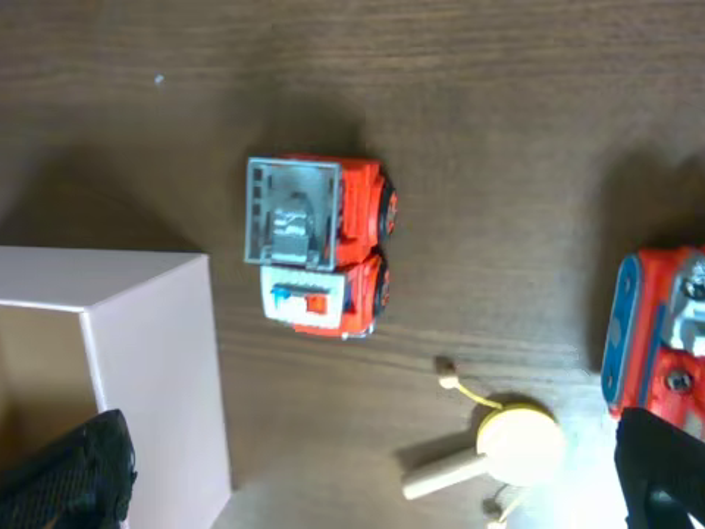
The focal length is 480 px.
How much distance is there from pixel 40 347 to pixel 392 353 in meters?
0.266

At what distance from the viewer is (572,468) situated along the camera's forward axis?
0.286m

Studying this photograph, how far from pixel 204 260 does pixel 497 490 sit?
237 millimetres

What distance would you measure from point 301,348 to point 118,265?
0.122m

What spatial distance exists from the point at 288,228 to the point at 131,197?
6.46 inches

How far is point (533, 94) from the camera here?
0.790ft

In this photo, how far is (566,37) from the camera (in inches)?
9.09

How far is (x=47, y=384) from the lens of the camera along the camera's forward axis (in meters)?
0.365

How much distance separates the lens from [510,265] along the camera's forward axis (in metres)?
0.265

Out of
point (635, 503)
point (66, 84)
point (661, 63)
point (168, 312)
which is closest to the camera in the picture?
point (635, 503)

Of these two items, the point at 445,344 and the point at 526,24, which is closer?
the point at 526,24

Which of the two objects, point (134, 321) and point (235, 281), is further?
point (235, 281)

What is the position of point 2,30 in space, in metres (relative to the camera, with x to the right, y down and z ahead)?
(-0.221, -0.148, 0.302)

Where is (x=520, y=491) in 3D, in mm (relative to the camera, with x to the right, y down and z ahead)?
(106, 144, 298)

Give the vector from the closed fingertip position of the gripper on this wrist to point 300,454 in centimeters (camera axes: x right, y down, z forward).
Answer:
(-3.8, 9.7, 23.5)

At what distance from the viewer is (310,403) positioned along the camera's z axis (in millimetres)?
318

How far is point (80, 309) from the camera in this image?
0.695 ft

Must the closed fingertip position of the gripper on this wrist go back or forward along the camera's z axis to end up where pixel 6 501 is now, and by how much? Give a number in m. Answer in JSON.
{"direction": "back", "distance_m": 0.027}

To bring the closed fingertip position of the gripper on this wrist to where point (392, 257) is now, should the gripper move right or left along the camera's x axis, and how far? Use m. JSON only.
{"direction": "right", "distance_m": 0.022}

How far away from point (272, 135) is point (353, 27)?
74 millimetres

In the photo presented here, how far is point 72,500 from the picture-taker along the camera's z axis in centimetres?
8.2

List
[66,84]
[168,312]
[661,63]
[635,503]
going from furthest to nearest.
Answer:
[66,84]
[168,312]
[661,63]
[635,503]

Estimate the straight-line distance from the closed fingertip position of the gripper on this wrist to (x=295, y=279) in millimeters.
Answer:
131

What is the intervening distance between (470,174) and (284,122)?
11.0 cm

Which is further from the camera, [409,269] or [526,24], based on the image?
[409,269]

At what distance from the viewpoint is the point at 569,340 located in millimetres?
267

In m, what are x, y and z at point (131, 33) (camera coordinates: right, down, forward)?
(-0.131, -0.137, 0.283)
